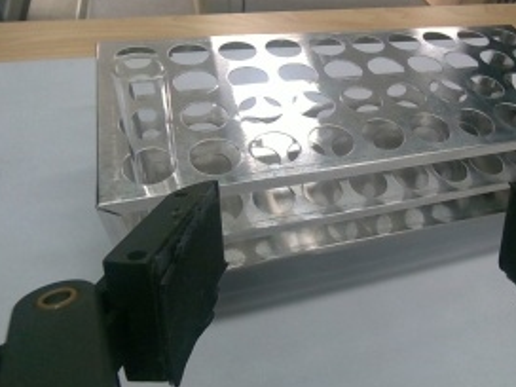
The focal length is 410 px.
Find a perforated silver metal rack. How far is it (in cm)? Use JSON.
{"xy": [363, 133], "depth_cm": 17.5}
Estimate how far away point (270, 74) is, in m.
0.192
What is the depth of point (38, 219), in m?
0.212
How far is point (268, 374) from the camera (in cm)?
17.6
